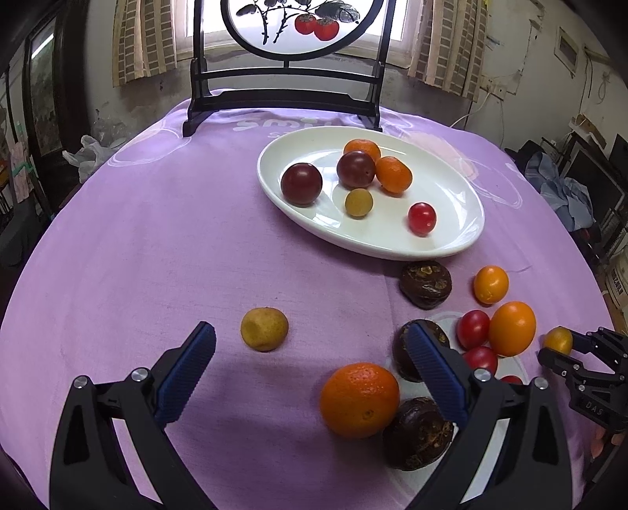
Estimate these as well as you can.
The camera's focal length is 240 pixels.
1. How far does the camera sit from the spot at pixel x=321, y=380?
approximately 13.4 cm
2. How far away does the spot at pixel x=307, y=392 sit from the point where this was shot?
approximately 12.8 cm
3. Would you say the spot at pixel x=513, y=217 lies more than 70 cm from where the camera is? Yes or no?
no
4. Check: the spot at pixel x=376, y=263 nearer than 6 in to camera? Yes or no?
no
